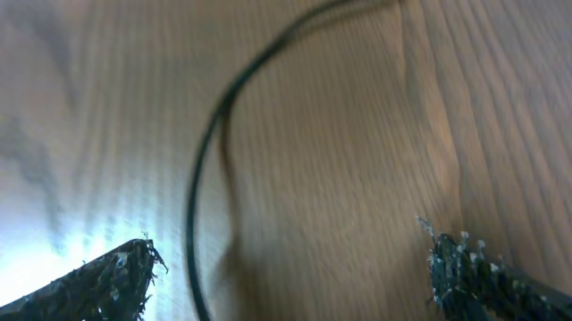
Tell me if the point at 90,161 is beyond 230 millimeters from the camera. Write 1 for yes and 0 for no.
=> 0
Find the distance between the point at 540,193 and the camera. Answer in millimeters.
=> 147 millimeters
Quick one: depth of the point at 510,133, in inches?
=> 6.2 inches
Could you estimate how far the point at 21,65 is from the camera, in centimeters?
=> 16.1 centimeters
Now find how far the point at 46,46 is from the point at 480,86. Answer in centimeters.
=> 25.1 centimeters
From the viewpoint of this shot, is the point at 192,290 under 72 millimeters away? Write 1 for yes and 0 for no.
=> 0
